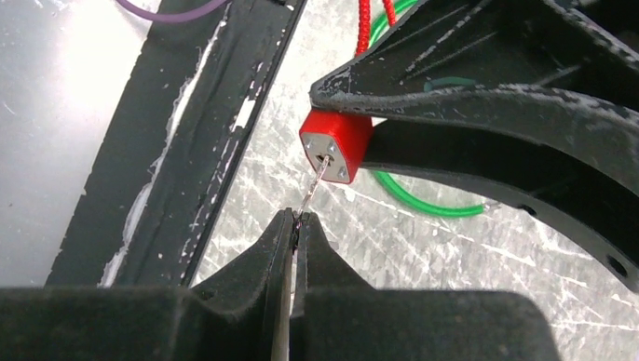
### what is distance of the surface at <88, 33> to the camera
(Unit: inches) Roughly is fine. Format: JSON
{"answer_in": 14}

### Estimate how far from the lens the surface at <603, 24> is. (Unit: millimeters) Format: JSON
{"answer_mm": 112}

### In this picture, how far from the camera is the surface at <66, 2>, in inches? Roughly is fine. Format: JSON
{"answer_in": 14}

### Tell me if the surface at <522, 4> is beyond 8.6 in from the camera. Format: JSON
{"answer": false}

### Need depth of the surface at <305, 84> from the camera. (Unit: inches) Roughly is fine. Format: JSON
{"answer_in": 17}

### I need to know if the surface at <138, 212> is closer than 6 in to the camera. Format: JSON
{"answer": false}

